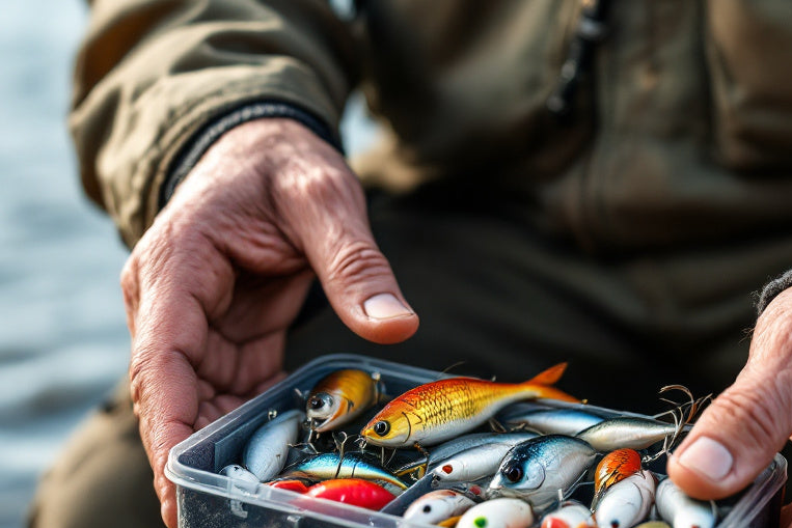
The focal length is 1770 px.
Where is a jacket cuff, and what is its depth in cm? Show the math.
Pixel: (231, 123)
Opposite edges: (168, 172), (310, 113)
Size in pixels = sqrt((310 - 168)^2 + (172 - 113)^2) = 154 px
True size ≈ 7.2 cm
Distance = focal length * true size / size in pixels = 1770 * 7.2 / 154 = 82.8 cm
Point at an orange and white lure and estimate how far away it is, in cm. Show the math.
Pixel: (452, 407)
Opposite edges: (360, 433), (561, 374)
Size in pixels = sqrt((561 - 360)^2 + (433 - 374)^2) = 209 px
True size ≈ 8.5 cm
Distance = focal length * true size / size in pixels = 1770 * 8.5 / 209 = 72.0 cm
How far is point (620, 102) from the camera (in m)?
0.898
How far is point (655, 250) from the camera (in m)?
0.929
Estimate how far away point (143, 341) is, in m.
0.736
